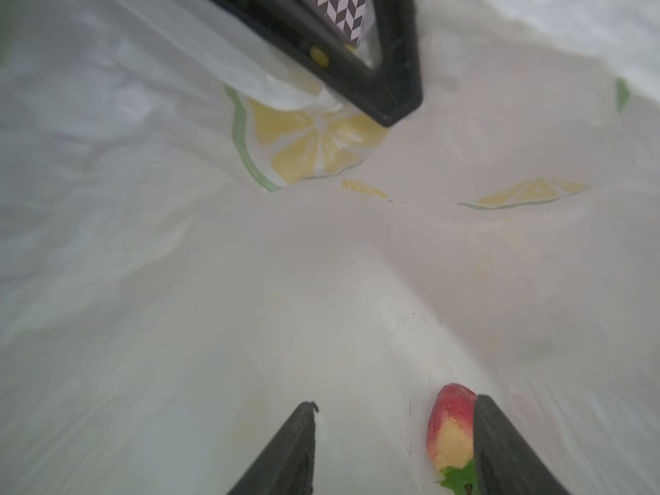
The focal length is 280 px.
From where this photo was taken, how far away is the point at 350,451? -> It's 193 mm away.
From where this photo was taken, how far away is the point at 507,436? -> It's 65 mm away.
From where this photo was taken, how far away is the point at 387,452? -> It's 197 mm away.
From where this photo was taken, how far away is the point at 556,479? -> It's 55 mm away.
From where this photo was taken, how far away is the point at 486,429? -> It's 73 mm away.
